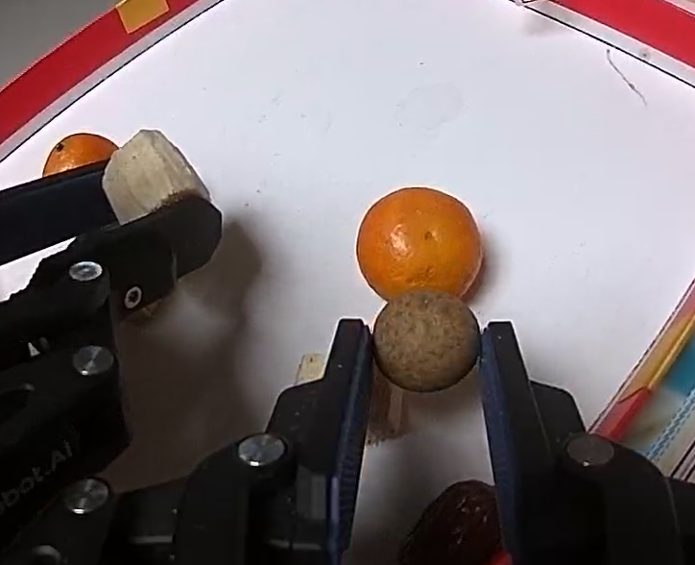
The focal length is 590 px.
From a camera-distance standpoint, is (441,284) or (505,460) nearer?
(505,460)

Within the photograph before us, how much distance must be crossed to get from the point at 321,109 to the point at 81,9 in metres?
2.321

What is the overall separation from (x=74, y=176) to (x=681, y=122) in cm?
19.9

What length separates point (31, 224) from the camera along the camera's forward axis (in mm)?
141

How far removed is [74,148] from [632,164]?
0.615ft

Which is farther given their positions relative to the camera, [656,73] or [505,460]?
[656,73]

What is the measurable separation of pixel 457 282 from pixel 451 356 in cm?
3.7

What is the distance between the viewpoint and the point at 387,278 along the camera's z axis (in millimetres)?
148

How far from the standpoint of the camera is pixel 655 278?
15.5 cm

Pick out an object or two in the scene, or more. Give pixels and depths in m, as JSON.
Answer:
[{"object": "tan round fruit", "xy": [427, 340], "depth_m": 0.114}]

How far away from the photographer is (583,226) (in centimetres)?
16.9

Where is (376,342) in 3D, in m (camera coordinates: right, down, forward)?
(0.006, 0.012, 0.121)

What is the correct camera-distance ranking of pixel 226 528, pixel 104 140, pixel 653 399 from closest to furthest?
pixel 226 528, pixel 653 399, pixel 104 140

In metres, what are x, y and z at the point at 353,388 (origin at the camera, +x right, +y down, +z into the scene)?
(0.001, 0.018, 0.100)

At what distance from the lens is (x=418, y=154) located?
0.640 ft

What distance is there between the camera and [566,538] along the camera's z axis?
6.9 centimetres

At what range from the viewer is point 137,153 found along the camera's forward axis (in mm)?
145

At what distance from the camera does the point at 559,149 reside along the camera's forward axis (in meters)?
0.186
